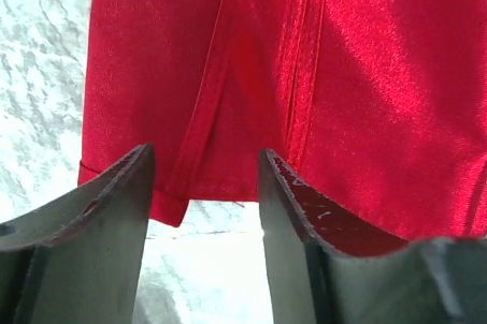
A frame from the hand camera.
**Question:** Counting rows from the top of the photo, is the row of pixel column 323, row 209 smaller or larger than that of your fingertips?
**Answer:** The row number is larger for pixel column 323, row 209.

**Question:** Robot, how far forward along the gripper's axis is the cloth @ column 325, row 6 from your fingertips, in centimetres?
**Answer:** That'd be 4.5 centimetres.

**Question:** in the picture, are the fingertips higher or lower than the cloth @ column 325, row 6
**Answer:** The fingertips are lower in the picture.

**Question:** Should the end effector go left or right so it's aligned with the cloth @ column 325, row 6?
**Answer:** Right, judging by the image.

